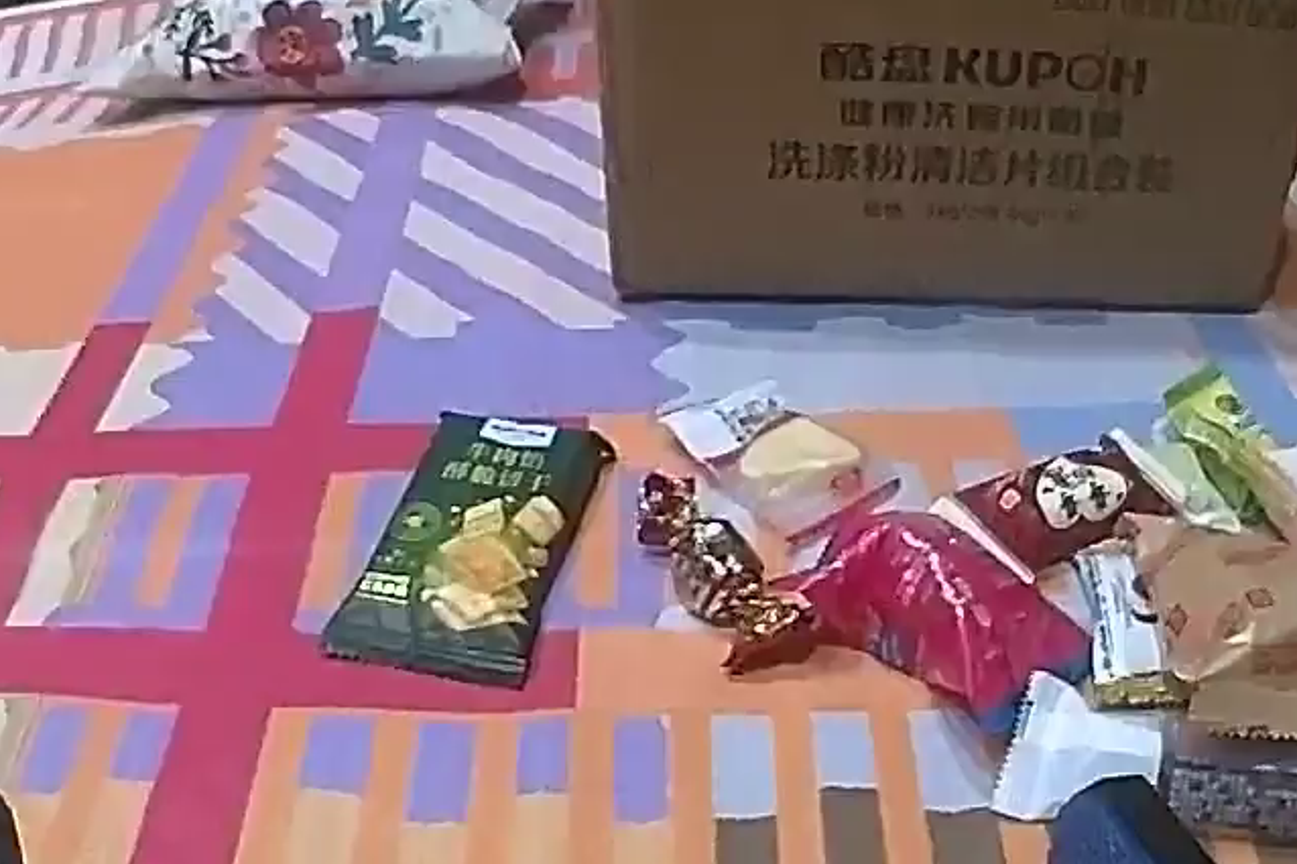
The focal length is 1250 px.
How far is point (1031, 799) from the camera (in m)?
0.251
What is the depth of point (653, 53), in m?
0.362
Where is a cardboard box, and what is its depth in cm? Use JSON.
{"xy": [915, 43], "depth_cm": 34.7}
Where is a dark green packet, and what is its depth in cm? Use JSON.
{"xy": [486, 521], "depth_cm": 33.0}
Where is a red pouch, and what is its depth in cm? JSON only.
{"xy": [915, 594], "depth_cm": 27.4}
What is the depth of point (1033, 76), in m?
0.347
